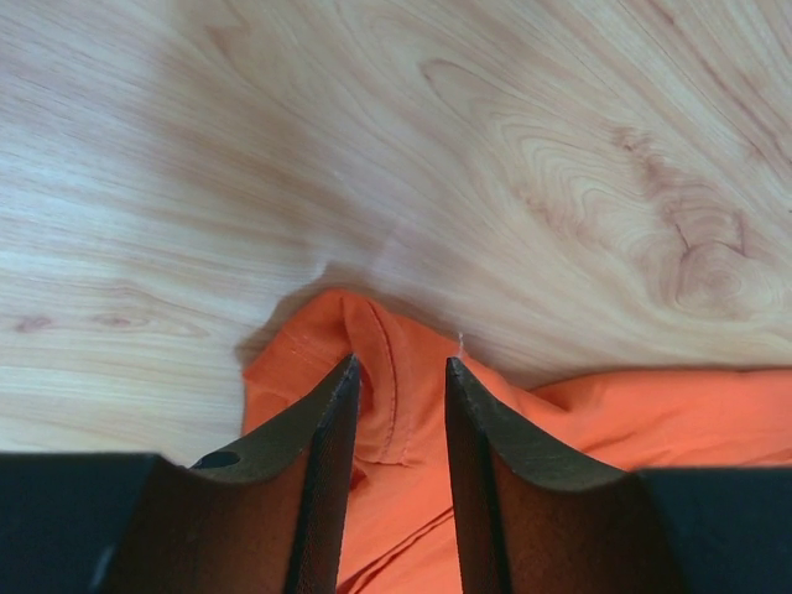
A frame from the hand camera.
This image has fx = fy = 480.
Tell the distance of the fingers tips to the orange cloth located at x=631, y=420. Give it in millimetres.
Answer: 193 mm
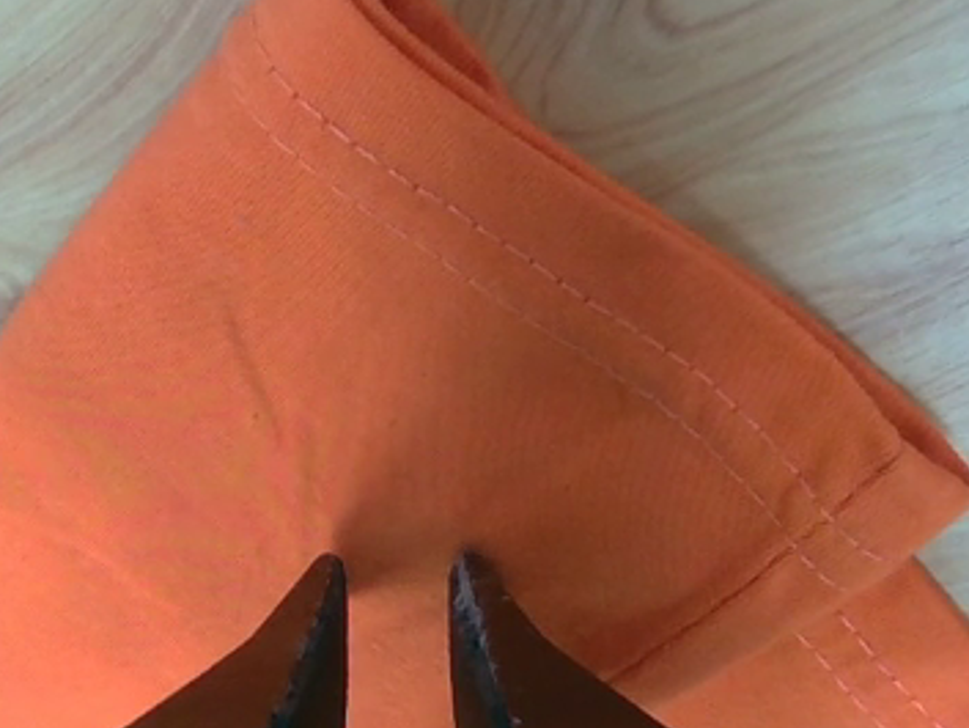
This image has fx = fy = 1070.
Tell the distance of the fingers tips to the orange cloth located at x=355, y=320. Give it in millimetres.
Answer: 38 mm
